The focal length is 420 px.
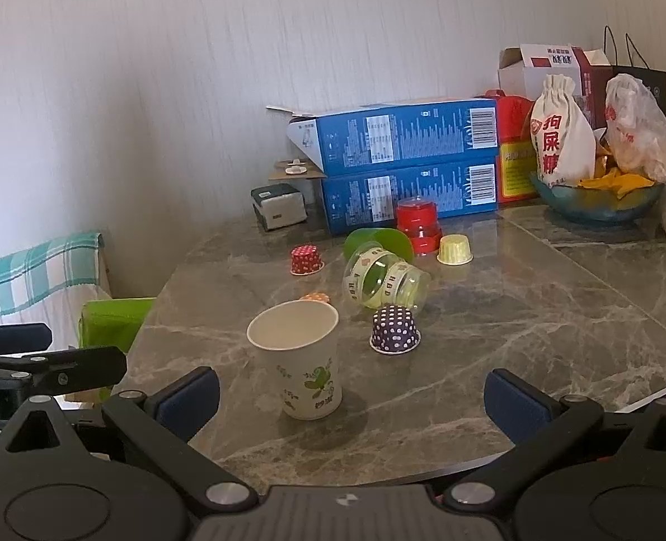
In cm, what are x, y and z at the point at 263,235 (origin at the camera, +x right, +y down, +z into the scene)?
(-13.8, -7.0, 81.8)

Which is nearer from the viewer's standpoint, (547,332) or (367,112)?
(547,332)

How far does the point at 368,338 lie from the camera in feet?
1.40

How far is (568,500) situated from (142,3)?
108.8cm

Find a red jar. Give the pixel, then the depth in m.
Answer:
(418, 224), 0.585 m

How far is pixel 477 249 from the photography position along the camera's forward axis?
0.59 metres

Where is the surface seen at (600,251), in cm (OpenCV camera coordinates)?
(37.8, -2.8, 50.4)

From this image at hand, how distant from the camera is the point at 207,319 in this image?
1.734 ft

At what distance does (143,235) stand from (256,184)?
318 millimetres

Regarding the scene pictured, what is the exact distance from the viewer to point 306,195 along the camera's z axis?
89.1 centimetres

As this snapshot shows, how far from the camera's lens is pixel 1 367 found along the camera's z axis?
0.12 m

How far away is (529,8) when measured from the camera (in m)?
0.82

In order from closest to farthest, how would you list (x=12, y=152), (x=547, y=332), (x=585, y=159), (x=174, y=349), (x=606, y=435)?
(x=606, y=435)
(x=547, y=332)
(x=174, y=349)
(x=585, y=159)
(x=12, y=152)

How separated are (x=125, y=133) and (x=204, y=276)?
48.3cm

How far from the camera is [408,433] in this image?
298mm

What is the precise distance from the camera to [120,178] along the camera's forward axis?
914mm

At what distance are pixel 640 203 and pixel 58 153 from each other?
1.24 m

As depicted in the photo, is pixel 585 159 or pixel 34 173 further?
pixel 34 173
